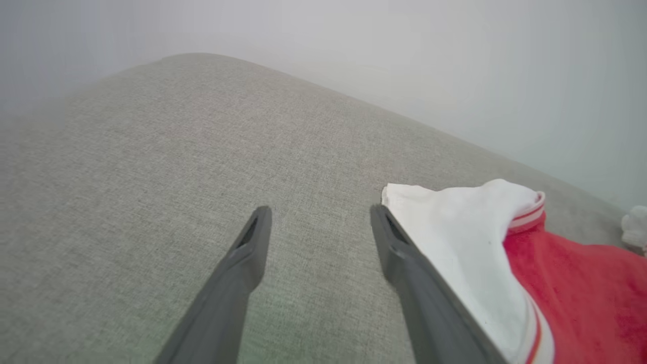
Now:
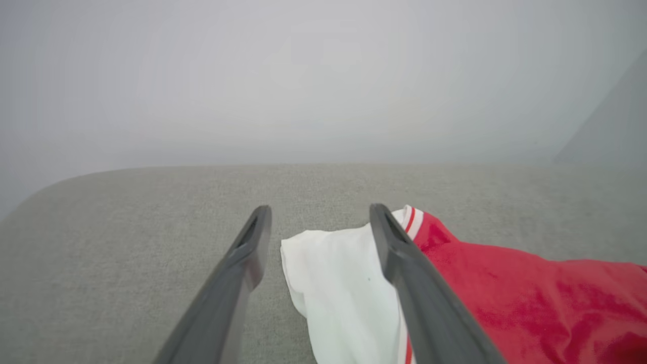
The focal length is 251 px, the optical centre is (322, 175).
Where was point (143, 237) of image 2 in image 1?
[264, 89]
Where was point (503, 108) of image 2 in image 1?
[588, 134]
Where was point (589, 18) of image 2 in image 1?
out of view
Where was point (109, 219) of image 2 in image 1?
[242, 74]
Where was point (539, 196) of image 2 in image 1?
[597, 200]
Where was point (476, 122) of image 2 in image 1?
[556, 139]
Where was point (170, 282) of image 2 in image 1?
[280, 112]
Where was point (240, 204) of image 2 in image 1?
[335, 100]
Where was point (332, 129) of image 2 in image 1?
[416, 96]
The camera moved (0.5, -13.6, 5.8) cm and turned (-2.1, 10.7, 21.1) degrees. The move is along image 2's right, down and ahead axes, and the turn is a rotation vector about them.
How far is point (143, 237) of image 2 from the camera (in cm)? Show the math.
Match in image 1: (264, 89)
Lens distortion: small
Without the rotation = (264, 89) rotated by (2.1, -10.7, -21.1) degrees = (179, 110)
Disparity in y = 110 - 237 = -127 px
Pixels from centre = 110 - 175 = -65 px
Depth = (focal length × move down - pixels from centre × move ahead) / disparity = (251 × (-13.6) - (-65) × 5.8) / (-127) = (-3413.6 - (-377)) / (-127) = -3036.6 / (-127) = 23.9 cm
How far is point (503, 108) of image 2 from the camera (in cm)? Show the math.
Match in image 1: (588, 134)
Lens distortion: too large to triangulate
Depth ≈ 49.9 cm
